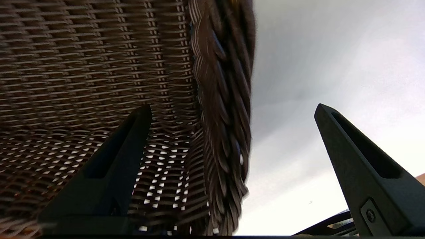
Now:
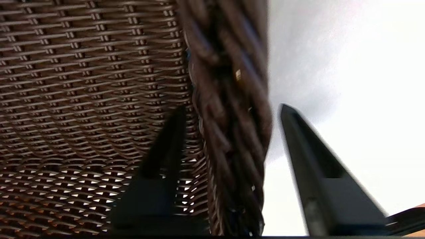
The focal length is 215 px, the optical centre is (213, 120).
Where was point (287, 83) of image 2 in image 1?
[278, 68]
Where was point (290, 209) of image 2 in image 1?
[280, 196]
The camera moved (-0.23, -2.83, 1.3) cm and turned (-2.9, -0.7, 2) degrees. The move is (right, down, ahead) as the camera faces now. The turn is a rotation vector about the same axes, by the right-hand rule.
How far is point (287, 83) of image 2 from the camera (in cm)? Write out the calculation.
Match in image 1: (278, 68)
Lens distortion: small
Without the rotation = (278, 68) rotated by (2.9, 0.7, -2) degrees = (280, 54)
Shift in y = 54 − 83 = -29 px
Pixels from centre = 54 − 120 = -66 px
Depth = (focal length × move down − pixels from centre × move ahead) / shift = (215 × (-2.83) − (-66) × 1.3) / (-29) = (-608.45 − (-85.8)) / (-29) = -522.65 / (-29) = 18.0 cm
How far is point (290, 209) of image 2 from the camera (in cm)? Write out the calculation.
Match in image 1: (280, 196)
Lens distortion: small
Without the rotation = (280, 196) rotated by (2.9, 0.7, -2) degrees = (284, 182)
Shift in y = 182 − 209 = -27 px
Pixels from centre = 182 − 120 = 62 px
Depth = (focal length × move down − pixels from centre × move ahead) / shift = (215 × (-2.83) − 62 × 1.3) / (-27) = (-608.45 − 80.6) / (-27) = -689.05 / (-27) = 25.5 cm
